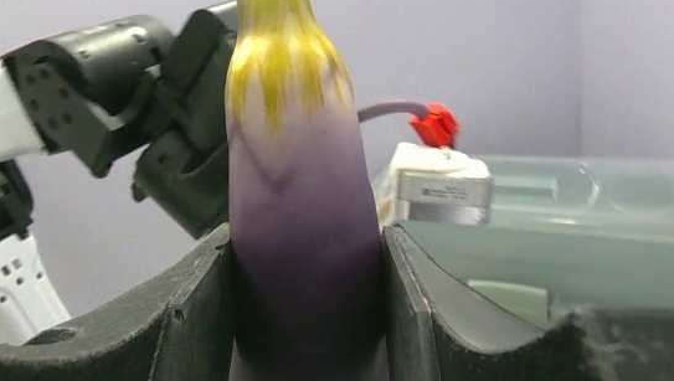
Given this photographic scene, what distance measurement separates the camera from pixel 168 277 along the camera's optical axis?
0.105m

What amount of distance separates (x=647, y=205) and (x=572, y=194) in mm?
78

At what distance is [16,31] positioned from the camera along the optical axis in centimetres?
70.7

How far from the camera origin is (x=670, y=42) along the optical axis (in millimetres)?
683

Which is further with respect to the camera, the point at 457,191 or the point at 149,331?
the point at 457,191

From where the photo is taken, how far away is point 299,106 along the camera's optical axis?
0.374 feet

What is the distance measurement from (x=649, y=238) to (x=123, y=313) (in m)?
0.572

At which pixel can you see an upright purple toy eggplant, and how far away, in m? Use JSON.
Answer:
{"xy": [303, 199], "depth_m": 0.117}

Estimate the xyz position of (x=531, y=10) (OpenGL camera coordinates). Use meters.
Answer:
(0.296, 0.274, -0.807)

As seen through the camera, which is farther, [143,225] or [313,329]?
[143,225]

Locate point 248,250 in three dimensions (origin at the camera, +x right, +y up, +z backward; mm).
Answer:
(-20, -13, -121)

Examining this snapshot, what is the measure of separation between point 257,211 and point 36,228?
0.729 m

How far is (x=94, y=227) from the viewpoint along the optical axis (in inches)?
29.54

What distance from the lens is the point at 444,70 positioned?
2.646 ft

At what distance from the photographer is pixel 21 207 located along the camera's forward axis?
0.454 m

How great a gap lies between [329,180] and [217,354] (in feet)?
0.147

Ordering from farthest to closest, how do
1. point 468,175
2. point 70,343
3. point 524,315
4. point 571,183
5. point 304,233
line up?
point 571,183, point 524,315, point 468,175, point 304,233, point 70,343

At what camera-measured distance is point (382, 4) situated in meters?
0.748
